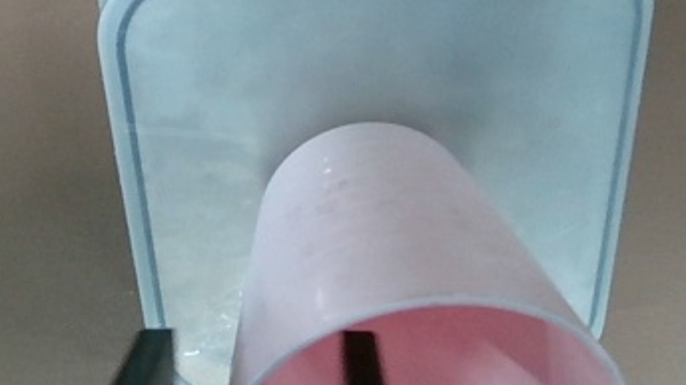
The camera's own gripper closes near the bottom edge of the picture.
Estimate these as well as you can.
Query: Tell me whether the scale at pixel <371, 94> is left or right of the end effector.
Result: right
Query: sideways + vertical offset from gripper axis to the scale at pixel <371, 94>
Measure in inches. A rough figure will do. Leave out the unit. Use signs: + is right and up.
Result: [1, 2]
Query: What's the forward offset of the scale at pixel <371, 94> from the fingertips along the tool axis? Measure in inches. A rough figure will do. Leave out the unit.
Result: 2
